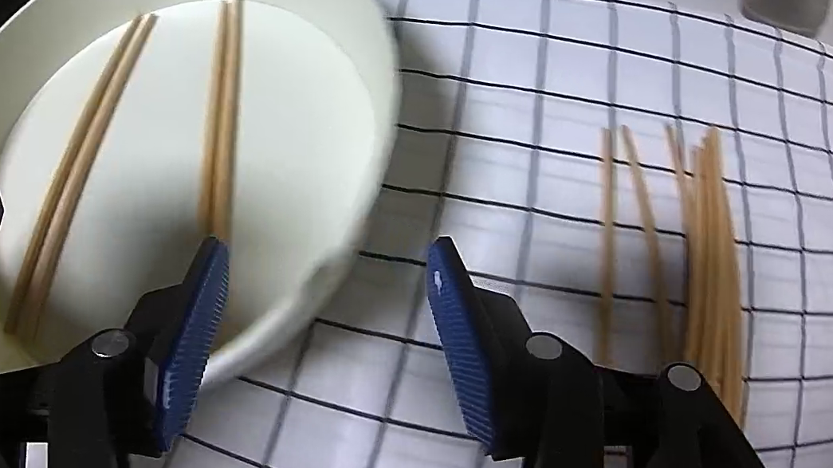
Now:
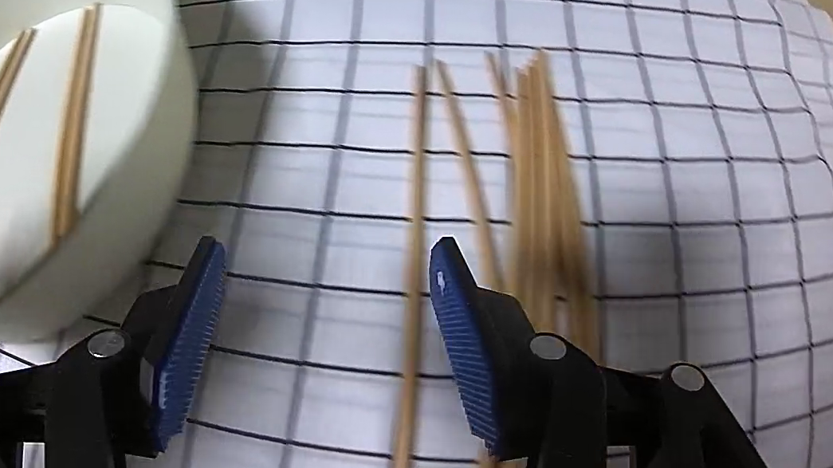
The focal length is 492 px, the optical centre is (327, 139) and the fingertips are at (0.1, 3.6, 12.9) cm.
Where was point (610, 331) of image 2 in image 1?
[749, 410]
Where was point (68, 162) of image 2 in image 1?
[218, 182]
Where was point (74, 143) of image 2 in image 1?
[224, 160]
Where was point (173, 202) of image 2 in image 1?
[351, 253]
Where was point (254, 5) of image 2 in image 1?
[429, 31]
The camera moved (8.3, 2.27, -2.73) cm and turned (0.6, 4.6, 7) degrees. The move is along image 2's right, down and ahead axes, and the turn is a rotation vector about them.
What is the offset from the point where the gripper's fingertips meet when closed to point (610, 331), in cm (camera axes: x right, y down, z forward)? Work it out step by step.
Match in image 1: (749, 410)
Lens distortion: too large to triangulate
Depth by eye ≈ 19.2 cm
Right of the camera ≈ 13.4 cm
Down from the camera ≈ 9.1 cm
From the fingertips = (right, down, depth) - fingertips = (13.4, 9.1, 19.2) - (0.1, 3.6, 12.9) = (13.3, 5.5, 6.3) cm
Between the fingers? no
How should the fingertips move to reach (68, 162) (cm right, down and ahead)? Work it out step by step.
Match in image 1: (218, 182)
Lens distortion: too large to triangulate
Depth by eye ≈ 26.7 cm
Right of the camera ≈ -15.6 cm
Down from the camera ≈ 1.4 cm
From the fingertips = (right, down, depth) - fingertips = (-15.6, 1.4, 26.7) - (0.1, 3.6, 12.9) = (-15.7, -2.2, 13.8) cm
Between the fingers? no
